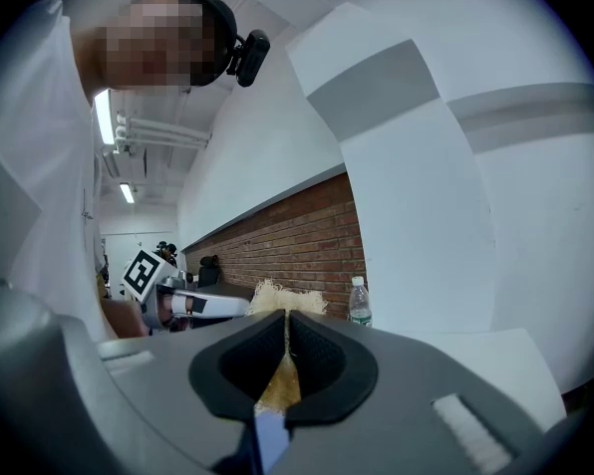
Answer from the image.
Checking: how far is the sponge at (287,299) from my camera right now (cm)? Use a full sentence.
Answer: From the viewpoint of this photo, the sponge at (287,299) is 12.2 centimetres away.
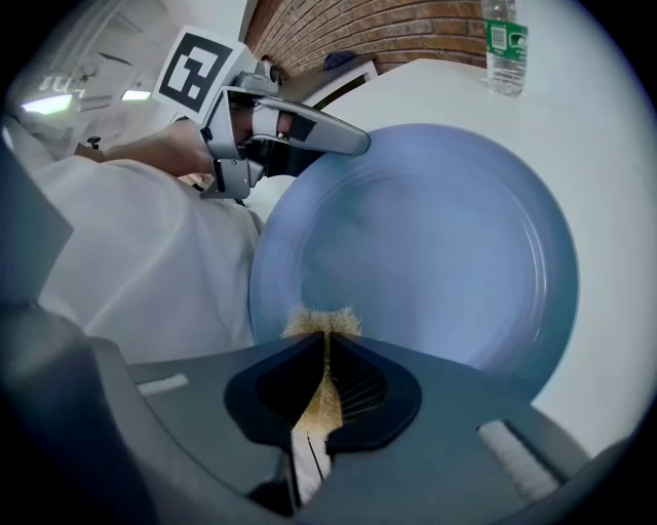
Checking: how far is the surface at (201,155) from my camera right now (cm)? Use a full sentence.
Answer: From the viewpoint of this photo, the surface at (201,155) is 11.9 centimetres away.
